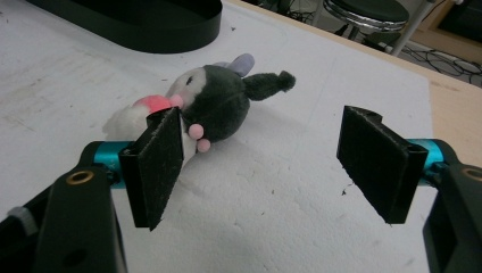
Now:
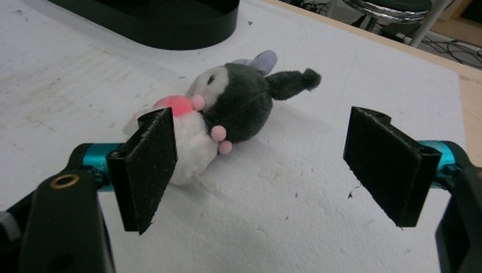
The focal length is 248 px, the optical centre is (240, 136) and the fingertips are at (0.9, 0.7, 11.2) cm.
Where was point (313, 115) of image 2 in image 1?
[290, 116]
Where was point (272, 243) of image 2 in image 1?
[248, 238]
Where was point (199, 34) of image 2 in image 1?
[182, 38]
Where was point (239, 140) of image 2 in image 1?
[217, 139]
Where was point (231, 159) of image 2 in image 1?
[210, 158]
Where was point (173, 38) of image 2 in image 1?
[157, 41]
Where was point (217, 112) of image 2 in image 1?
[195, 111]
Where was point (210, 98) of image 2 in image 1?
[188, 98]
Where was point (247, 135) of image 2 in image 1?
[225, 134]
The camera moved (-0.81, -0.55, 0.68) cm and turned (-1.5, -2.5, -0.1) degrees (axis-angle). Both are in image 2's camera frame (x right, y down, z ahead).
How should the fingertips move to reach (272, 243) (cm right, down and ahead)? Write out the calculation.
In image 1: (248, 238)
Lens distortion: small, but the parallax is too slight for a reliable depth
Estimated depth ≈ 15.3 cm
Right of the camera = (x - centre x) · depth / focal length = (272 - 240) · 15.3 / 248 = 2.0 cm
Down from the camera = (y - centre y) · depth / focal length = (243 - 136) · 15.3 / 248 = 6.6 cm
Offset = (right, down, depth) - fingertips = (2.0, 6.6, 15.3) - (0.9, 0.7, 11.2) = (1.1, 5.9, 4.1) cm
Between the fingers? no
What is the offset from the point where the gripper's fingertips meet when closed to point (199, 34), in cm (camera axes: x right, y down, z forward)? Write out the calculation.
In image 1: (182, 38)
Lens distortion: small
Without the rotation = (182, 38) rotated by (1.5, 2.5, 0.1) degrees = (193, 31)
Shift in x = 193 - 199 = -6 px, too small to triangulate
Estimated depth ≈ 26.7 cm
Right of the camera = (x - centre x) · depth / focal length = (199 - 240) · 26.7 / 248 = -4.4 cm
Down from the camera = (y - centre y) · depth / focal length = (34 - 136) · 26.7 / 248 = -11.0 cm
Offset = (right, down, depth) - fingertips = (-4.4, -11.0, 26.7) - (0.9, 0.7, 11.2) = (-5.3, -11.7, 15.5) cm
Between the fingers? no
